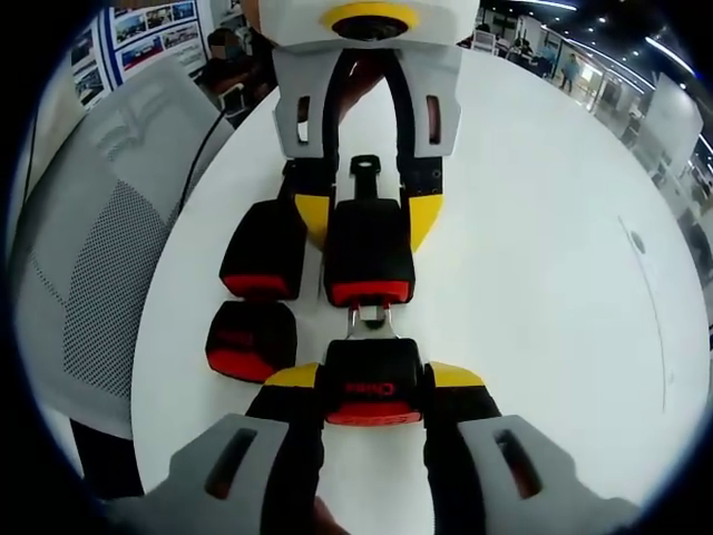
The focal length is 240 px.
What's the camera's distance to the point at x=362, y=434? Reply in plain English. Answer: In camera coordinates, the point at x=362, y=434 has a depth of 11.0 cm.
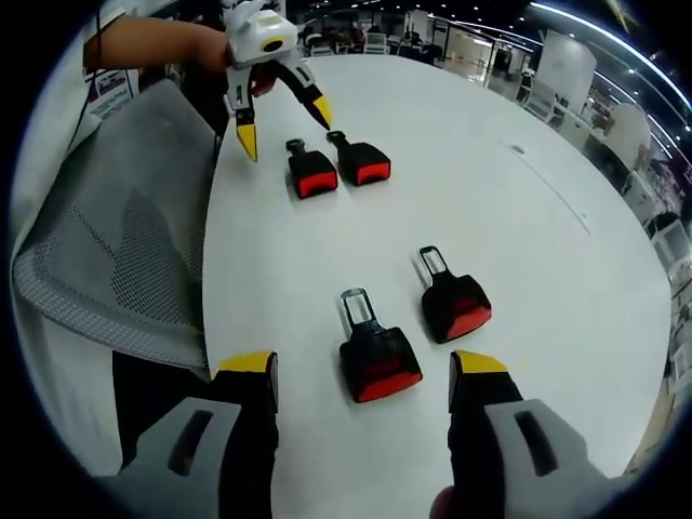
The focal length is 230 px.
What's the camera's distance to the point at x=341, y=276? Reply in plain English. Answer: In camera coordinates, the point at x=341, y=276 has a depth of 21.6 cm.
